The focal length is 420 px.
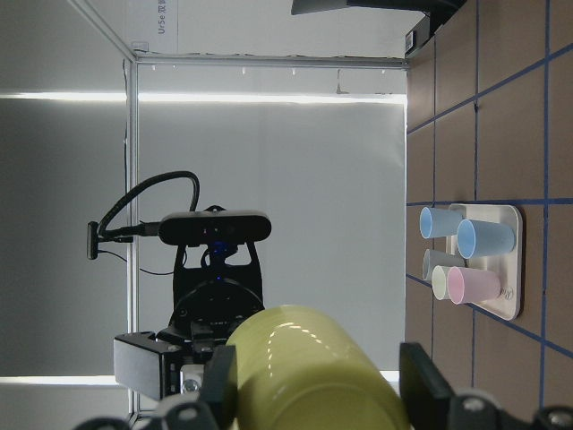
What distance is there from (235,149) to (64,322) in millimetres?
1533

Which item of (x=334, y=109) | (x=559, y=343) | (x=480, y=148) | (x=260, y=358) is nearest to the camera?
(x=260, y=358)

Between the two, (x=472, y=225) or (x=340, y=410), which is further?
(x=472, y=225)

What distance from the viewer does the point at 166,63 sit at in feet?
4.719

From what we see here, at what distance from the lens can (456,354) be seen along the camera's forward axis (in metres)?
1.037

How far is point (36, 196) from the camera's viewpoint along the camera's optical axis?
2.530 metres

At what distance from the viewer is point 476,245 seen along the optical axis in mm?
773

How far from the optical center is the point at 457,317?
1.033 meters

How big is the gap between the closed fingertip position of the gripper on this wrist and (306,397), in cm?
2.3

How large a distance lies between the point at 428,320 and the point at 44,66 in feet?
8.315

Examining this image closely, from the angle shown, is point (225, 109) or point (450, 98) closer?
point (450, 98)

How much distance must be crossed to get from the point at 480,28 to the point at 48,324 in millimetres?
2781

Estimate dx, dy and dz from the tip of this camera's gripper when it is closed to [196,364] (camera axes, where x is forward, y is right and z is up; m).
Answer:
(0.062, -0.061, -0.022)

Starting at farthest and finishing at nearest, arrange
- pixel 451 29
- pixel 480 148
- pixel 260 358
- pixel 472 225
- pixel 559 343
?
pixel 451 29, pixel 480 148, pixel 472 225, pixel 559 343, pixel 260 358

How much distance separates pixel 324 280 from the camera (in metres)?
2.455

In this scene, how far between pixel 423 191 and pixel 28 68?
95.78 inches

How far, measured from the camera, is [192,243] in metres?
0.320

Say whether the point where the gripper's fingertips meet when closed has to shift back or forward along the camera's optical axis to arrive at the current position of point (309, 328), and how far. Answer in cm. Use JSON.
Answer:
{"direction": "forward", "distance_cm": 2.0}

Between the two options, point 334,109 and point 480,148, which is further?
point 334,109

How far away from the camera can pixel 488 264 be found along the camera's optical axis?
881 mm

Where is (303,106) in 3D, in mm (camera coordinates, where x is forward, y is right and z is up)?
(2372, 89, 620)

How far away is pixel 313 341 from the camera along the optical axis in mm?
165

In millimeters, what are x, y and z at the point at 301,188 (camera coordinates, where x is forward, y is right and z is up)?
(2411, 75, 153)

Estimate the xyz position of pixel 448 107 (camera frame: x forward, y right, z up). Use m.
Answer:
(1.080, 0.417, 0.278)

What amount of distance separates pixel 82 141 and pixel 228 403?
2.709 metres

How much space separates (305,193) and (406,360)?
227.1 centimetres

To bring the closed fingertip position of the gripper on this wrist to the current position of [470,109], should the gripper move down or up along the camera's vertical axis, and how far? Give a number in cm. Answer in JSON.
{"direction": "up", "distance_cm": 30.2}
